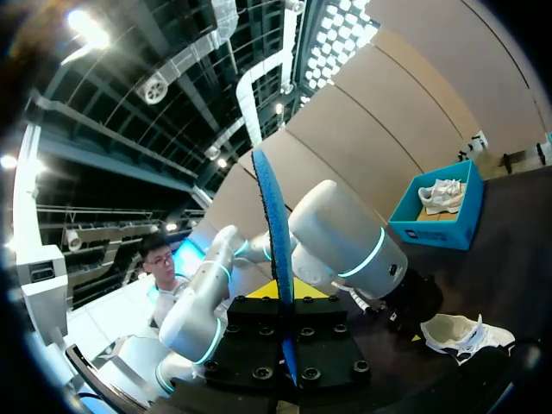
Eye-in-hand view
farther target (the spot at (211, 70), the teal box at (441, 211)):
The spot at (211, 70).
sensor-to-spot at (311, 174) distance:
1.82m.
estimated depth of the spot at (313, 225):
0.22m.
